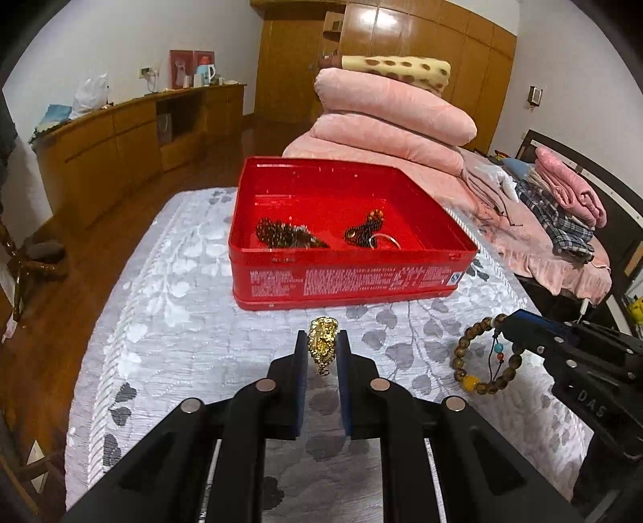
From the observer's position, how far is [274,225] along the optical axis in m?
0.277

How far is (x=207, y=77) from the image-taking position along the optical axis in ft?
4.757

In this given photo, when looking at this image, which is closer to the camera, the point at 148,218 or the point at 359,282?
the point at 359,282

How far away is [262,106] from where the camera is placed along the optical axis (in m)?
3.098

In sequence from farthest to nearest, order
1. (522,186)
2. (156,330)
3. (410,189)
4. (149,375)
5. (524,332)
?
(522,186)
(410,189)
(156,330)
(149,375)
(524,332)

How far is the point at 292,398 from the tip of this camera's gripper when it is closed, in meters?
0.059

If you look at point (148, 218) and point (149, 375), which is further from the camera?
point (148, 218)

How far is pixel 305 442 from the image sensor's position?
138 millimetres

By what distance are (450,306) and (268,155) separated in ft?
6.726

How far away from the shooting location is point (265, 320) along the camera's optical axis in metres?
0.209

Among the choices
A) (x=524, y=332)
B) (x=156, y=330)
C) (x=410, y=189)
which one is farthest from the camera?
(x=410, y=189)

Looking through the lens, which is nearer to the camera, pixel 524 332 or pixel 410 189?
pixel 524 332

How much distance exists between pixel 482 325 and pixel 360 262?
0.117m

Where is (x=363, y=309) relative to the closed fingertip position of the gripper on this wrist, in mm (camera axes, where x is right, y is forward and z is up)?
(41, 102, 1)

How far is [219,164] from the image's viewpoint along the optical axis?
1649mm

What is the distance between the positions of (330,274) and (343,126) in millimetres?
811

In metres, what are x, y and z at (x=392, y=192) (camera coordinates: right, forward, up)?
(0.121, 0.397, 0.140)

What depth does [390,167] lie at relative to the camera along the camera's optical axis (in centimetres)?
36.8

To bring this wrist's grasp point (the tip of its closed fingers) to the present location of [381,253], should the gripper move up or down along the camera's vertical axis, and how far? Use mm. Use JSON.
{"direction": "up", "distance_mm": 51}

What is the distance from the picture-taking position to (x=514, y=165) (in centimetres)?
141.6

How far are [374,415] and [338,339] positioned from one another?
4.7 centimetres

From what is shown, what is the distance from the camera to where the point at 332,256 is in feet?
0.604

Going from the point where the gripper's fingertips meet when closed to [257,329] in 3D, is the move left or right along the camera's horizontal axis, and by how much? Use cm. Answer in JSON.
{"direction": "left", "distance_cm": 5.4}

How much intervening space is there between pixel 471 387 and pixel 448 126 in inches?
35.65

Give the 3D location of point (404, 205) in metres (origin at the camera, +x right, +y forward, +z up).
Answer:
(0.133, 0.368, 0.109)

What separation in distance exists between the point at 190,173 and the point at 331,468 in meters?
1.863

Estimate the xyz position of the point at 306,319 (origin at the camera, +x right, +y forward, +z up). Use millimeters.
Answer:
(-14, 216, -40)
